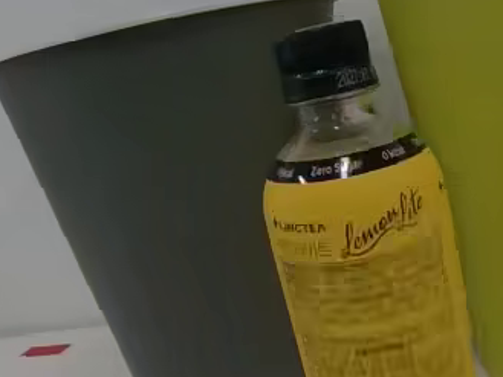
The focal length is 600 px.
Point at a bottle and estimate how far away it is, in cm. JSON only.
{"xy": [366, 252], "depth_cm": 18.4}
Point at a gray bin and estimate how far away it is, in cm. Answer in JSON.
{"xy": [156, 167], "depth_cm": 28.1}
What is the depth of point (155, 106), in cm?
26.8
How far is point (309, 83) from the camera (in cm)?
18.6
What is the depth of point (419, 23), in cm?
25.9
